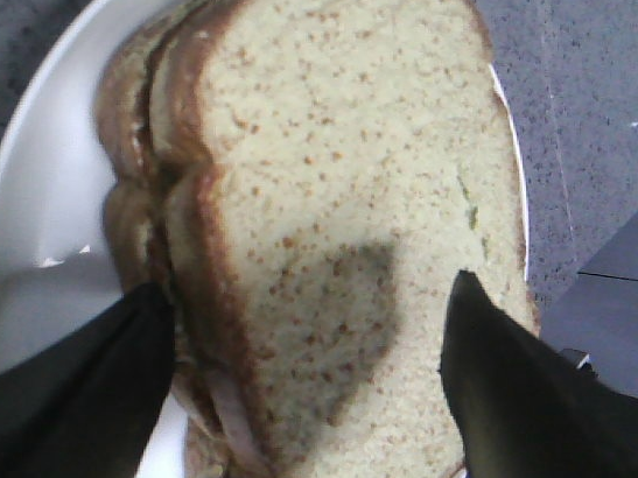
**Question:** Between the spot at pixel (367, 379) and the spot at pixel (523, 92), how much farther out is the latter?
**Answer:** roughly 11.3 cm

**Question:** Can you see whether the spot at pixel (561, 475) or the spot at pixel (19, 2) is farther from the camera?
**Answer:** the spot at pixel (19, 2)

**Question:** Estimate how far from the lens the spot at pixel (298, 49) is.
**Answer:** roughly 11.6 cm

